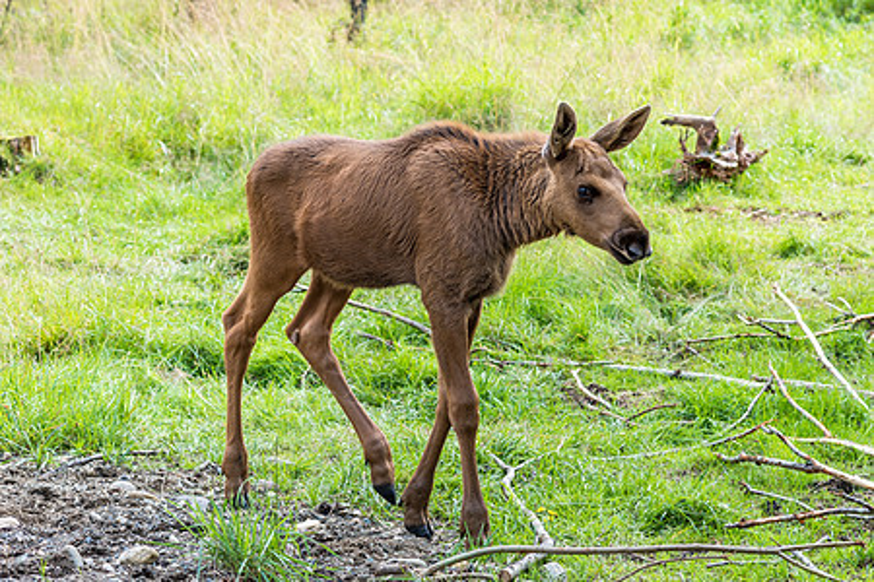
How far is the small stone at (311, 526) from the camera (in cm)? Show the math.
Edges: (295, 528), (322, 524)
Real size ≈ 12.8 cm
Apparent size = √((322 - 295)² + (528 - 524)²) = 27 px
Focal length ≈ 2080 px
Depth = focal length · real size / apparent size = 2080 · 12.8 / 27 = 986.1 cm
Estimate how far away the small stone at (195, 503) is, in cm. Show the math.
Edges: (175, 499), (210, 503)
Real size ≈ 16.7 cm
Apparent size = √((210 - 175)² + (503 - 499)²) = 35 px
Depth = focal length · real size / apparent size = 2080 · 16.7 / 35 = 992.5 cm
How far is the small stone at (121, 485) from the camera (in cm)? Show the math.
Edges: (109, 485), (136, 489)
Real size ≈ 12.9 cm
Apparent size = √((136 - 109)² + (489 - 485)²) = 27 px
Depth = focal length · real size / apparent size = 2080 · 12.9 / 27 = 993.8 cm
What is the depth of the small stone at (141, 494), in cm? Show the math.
Edges: (125, 494), (157, 497)
Real size ≈ 15.4 cm
Apparent size = √((157 - 125)² + (497 - 494)²) = 32 px
Depth = focal length · real size / apparent size = 2080 · 15.4 / 32 = 1001.0 cm
